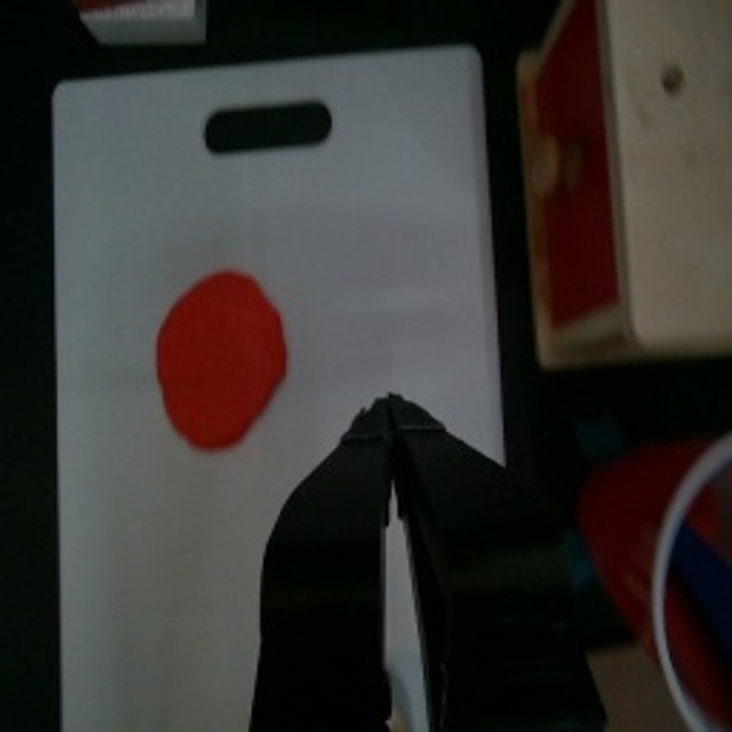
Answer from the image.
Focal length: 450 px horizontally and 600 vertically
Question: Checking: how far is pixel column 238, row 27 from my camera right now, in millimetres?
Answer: Depth: 289 millimetres.

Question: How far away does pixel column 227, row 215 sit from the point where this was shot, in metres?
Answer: I'd estimate 0.282 metres.

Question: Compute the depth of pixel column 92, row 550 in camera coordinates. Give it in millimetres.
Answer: Approximately 270 millimetres.

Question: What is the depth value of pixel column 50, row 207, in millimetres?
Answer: It's roughly 282 millimetres from the lens.

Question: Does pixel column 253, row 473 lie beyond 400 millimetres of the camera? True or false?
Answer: False.

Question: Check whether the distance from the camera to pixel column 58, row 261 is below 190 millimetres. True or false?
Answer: False.

